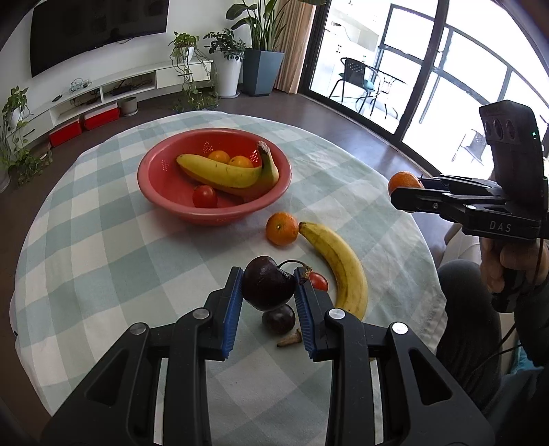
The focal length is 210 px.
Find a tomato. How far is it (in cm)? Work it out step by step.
Pixel: (205, 197)
Endpoints: (192, 196), (217, 196)
Size in the image = 217 - 192 = 25 px
Real size ≈ 3.1 cm
Distance from the camera = focal length * real size / size in the image = 210 * 3.1 / 25 = 26.0 cm
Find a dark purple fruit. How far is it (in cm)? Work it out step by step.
Pixel: (267, 287)
Endpoints: (245, 268), (286, 302)
Size in the image = sqrt((286 - 245)^2 + (302 - 268)^2) = 53 px
Real size ≈ 2.9 cm
Distance from the camera = focal length * real size / size in the image = 210 * 2.9 / 53 = 11.5 cm
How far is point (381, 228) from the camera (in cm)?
29.8
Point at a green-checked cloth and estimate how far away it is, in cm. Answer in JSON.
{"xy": [105, 260], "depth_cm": 19.1}
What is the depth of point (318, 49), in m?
1.93
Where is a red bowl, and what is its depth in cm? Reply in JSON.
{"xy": [164, 185], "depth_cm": 26.5}
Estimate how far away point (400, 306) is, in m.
0.21
